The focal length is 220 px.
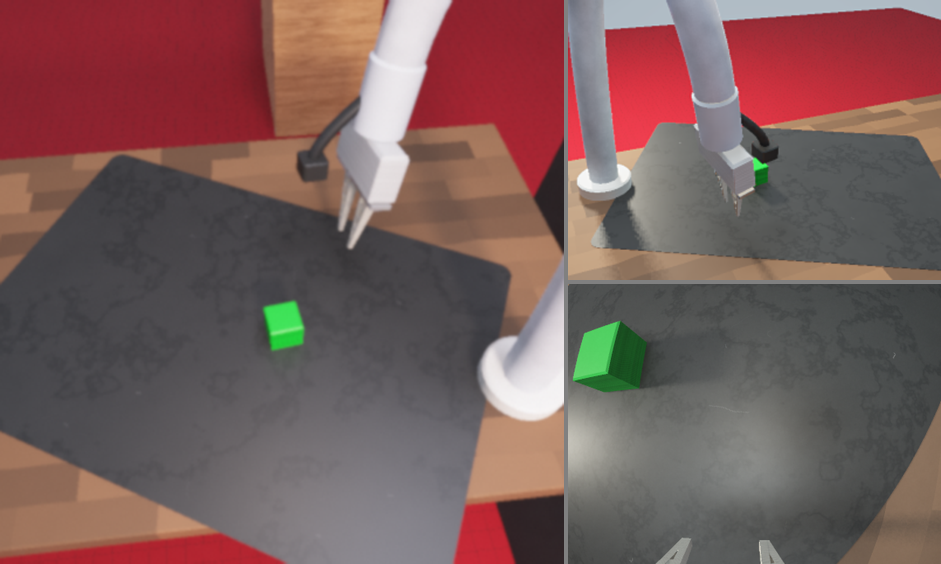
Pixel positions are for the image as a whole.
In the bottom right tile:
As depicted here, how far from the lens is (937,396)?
11.6cm

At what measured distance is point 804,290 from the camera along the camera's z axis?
0.452 ft

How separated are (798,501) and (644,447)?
0.104 m

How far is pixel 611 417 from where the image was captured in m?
0.143

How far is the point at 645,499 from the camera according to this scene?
131 mm

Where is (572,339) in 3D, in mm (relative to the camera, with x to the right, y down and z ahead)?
(-187, -90, 164)

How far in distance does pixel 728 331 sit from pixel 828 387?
0.074 metres

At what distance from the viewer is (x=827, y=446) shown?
0.122 metres

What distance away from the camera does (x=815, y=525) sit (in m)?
0.116

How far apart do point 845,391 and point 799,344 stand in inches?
1.59

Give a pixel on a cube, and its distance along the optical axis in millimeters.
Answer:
(611, 358), 109 millimeters

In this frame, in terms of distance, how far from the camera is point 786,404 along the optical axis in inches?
5.04

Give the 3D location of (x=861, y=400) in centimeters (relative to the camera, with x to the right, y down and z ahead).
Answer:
(6.4, -1.5, 12.3)

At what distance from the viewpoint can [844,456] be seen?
120 mm

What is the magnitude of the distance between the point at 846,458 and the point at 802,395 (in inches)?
1.76
